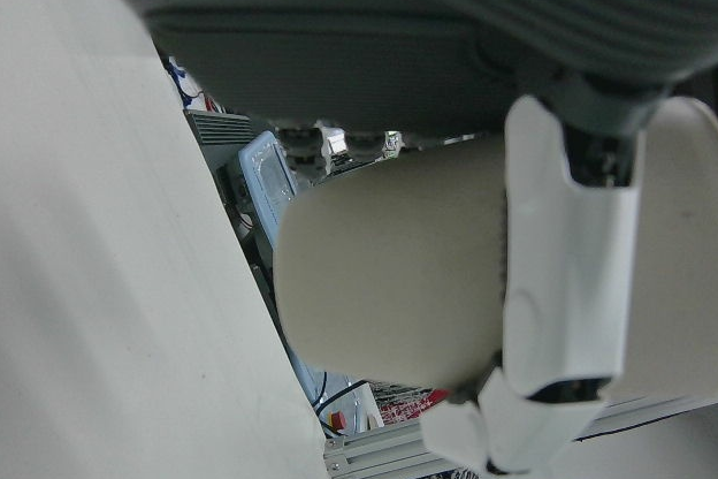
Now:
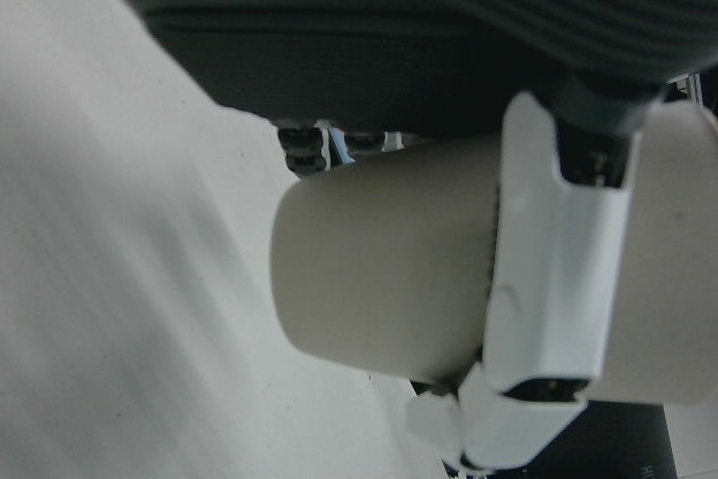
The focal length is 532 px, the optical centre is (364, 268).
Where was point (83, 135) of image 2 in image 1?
[55, 457]
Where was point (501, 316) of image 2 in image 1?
moved
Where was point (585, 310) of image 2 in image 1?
moved
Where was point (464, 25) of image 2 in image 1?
on the gripper
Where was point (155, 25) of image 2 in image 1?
on the gripper
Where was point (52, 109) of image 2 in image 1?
[29, 449]
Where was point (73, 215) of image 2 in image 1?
out of view
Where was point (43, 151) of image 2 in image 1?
out of view
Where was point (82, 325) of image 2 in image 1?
out of view
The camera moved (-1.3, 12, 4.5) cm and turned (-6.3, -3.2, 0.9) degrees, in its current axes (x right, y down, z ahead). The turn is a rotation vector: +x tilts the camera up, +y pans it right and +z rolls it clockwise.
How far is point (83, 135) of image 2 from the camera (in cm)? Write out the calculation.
Match in image 1: (55, 457)
Lens distortion: small
With the camera's turn undone = (55, 457) rotated by (6.3, 3.2, -0.9) degrees = (105, 393)
Shift in y = 393 - 135 = 258 px
Pixels from centre = 393 - 268 = 125 px
Depth = (focal length × move down - pixels from centre × move ahead) / shift = (532 × 12 - 125 × 4.5) / 258 = (6384 - 562.5) / 258 = 5821.5 / 258 = 22.6 cm
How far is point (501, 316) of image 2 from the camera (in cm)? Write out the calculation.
Match in image 1: it moved, so can't triangulate
Depth ≈ 8.3 cm
